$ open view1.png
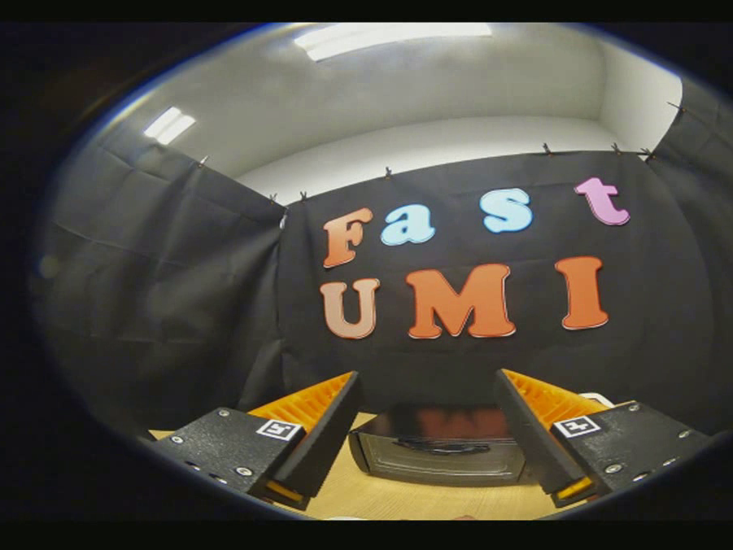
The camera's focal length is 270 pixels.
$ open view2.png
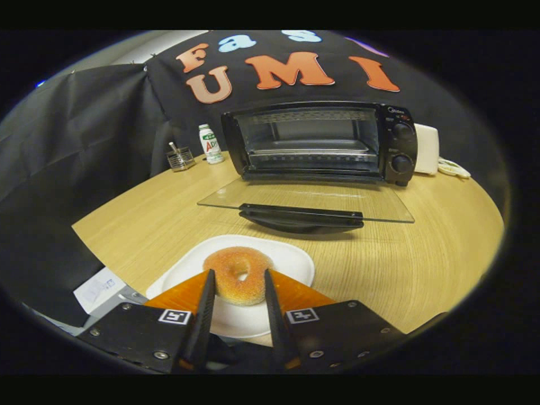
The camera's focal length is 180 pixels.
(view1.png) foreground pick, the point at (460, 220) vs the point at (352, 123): The point at (460, 220).
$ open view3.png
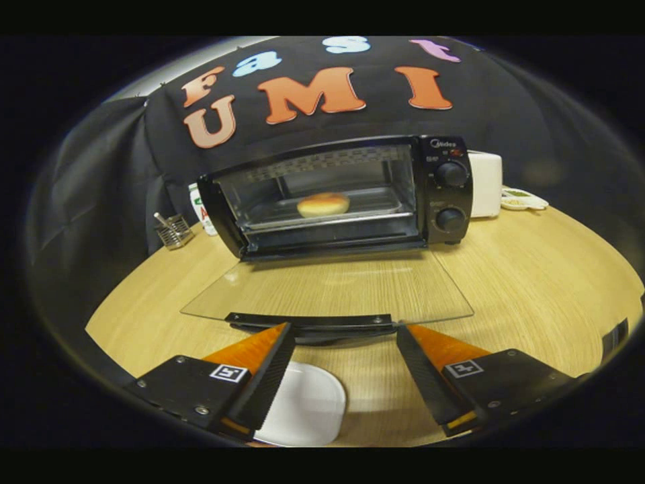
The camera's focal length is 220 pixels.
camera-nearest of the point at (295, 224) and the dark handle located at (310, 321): The dark handle located at (310, 321).
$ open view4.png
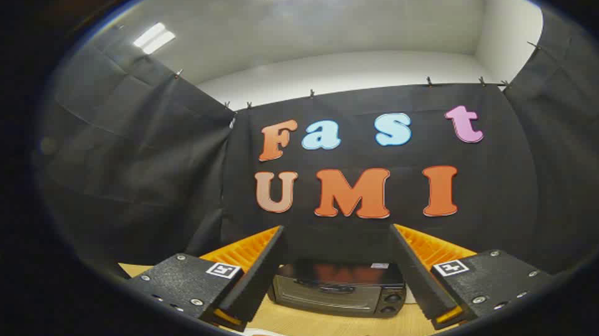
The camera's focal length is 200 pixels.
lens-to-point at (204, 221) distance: 1.31 meters.
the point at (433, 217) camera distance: 0.80 meters.
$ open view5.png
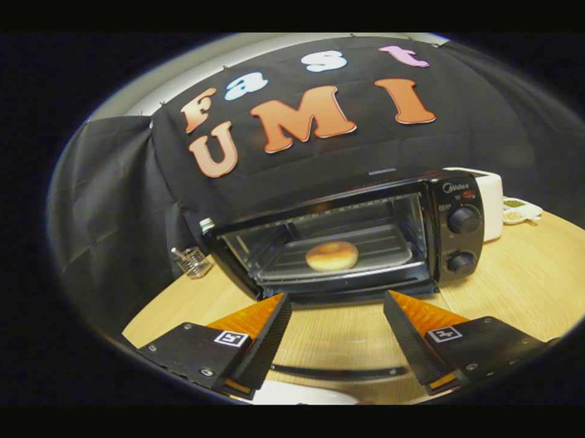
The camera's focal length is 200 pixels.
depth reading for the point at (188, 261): 0.66 meters.
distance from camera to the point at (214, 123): 0.87 meters.
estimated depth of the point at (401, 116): 0.61 meters.
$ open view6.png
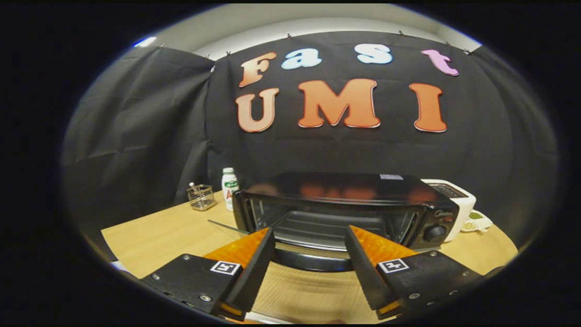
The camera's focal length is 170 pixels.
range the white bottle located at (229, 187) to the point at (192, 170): 0.68 meters.
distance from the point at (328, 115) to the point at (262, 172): 0.54 meters.
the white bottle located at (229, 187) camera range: 0.62 meters.
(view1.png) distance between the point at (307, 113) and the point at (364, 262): 2.11 meters.
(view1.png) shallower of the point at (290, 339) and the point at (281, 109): The point at (290, 339).
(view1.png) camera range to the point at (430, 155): 2.04 meters.
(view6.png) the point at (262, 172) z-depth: 1.04 meters.
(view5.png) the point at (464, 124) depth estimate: 0.51 meters.
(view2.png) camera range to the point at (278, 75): 0.70 meters.
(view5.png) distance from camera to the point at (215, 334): 0.08 meters.
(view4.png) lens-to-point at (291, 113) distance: 1.36 meters.
